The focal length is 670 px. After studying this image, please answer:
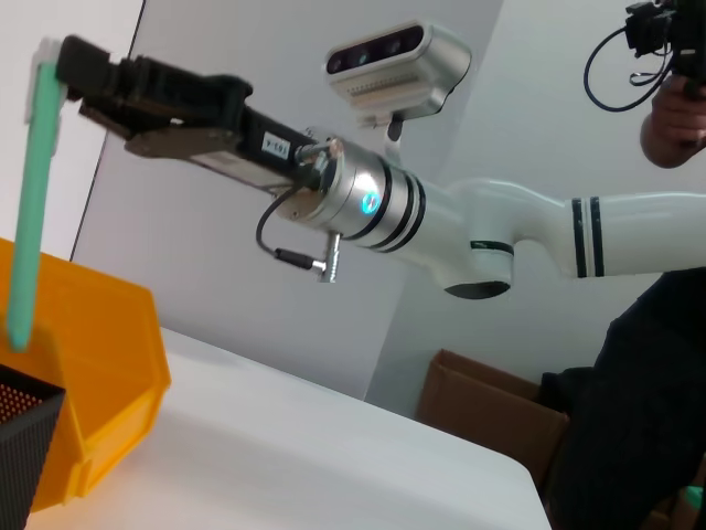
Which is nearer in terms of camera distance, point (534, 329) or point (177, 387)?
point (177, 387)

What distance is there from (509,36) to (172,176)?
6.095 ft

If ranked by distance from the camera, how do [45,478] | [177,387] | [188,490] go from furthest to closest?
[177,387], [188,490], [45,478]

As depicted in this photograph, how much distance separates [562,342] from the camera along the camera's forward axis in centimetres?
254.5

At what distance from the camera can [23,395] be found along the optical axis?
1.020 ft

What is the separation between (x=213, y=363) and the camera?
2.363 ft

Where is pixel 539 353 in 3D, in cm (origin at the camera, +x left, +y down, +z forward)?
(-73.5, 32.5, 255.5)

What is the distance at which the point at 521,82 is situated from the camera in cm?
235.9

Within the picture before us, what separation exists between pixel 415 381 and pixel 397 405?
0.390ft

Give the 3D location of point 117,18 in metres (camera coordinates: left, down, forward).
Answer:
(0.250, -0.274, 0.744)

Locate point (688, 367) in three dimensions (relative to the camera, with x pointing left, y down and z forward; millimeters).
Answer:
(-517, 149, 1024)

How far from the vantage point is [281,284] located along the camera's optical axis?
2.670 feet

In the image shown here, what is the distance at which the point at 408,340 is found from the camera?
8.465 ft

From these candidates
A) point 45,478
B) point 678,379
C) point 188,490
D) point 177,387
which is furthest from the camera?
point 678,379

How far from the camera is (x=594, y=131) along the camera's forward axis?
237.0 centimetres

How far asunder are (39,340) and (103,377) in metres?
0.134

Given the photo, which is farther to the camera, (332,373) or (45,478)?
(332,373)

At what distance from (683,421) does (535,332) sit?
1.529 metres

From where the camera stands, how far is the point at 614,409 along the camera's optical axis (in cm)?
108.6

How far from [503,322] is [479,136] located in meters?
0.704

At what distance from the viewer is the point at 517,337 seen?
2.552 metres

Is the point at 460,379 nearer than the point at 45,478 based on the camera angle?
No

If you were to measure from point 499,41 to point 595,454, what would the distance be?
1665 mm
